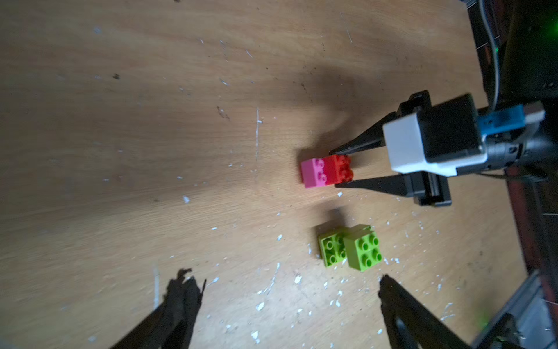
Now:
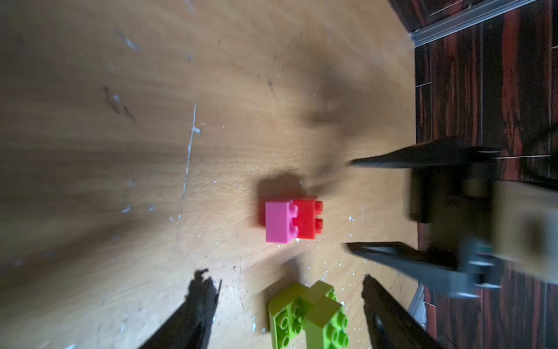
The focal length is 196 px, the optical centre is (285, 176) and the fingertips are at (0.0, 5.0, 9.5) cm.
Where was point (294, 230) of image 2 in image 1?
[322, 177]
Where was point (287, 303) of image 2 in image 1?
[332, 234]
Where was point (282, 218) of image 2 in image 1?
[311, 169]
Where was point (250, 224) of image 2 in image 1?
[298, 179]
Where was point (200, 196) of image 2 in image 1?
[265, 159]
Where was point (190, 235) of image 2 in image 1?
[262, 182]
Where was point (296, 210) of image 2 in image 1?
[321, 163]
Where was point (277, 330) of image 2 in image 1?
[326, 251]
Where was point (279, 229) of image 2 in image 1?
[310, 177]
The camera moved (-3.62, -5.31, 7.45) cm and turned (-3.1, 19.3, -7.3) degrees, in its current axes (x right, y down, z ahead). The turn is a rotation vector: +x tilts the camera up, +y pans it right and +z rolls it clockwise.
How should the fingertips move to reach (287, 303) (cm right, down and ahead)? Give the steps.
In image 1: (332, 234)
Lens distortion: small
With the camera's turn undone = (332, 234) rotated by (3.1, -19.3, 7.3) degrees = (258, 223)
Disparity in y = 223 − 303 = -80 px
Pixels from centre = 223 − 176 = 47 px
Depth = (focal length × move down − pixels from centre × move ahead) ÷ disparity = (196 × (-5.31) − 47 × 7.45) ÷ (-80) = (-1040.76 − 350.15) ÷ (-80) = -1390.91 ÷ (-80) = 17.4 cm
Right of the camera ≈ 0.1 cm
Down from the camera ≈ 10.5 cm
Offset = (right, down, depth) − fingertips = (0.1, 10.5, 17.4) − (0.0, 5.0, 9.5) = (0.1, 5.5, 7.9) cm
Between the fingers? no
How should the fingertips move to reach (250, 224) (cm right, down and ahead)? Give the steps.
In image 1: (298, 179)
Lens distortion: small
With the camera's turn undone = (298, 179) rotated by (3.1, -19.3, 7.3) degrees = (231, 166)
Disparity in y = 166 − 224 = -58 px
Pixels from centre = 166 − 176 = -10 px
Depth = (focal length × move down − pixels from centre × move ahead) ÷ disparity = (196 × (-5.31) − (-10) × 7.45) ÷ (-58) = (-1040.76 − (-74.5)) ÷ (-58) = -966.26 ÷ (-58) = 16.7 cm
Right of the camera ≈ -3.0 cm
Down from the camera ≈ 3.8 cm
Offset = (right, down, depth) − fingertips = (-3.0, 3.8, 16.7) − (0.0, 5.0, 9.5) = (-3.0, -1.2, 7.2) cm
Between the fingers? no
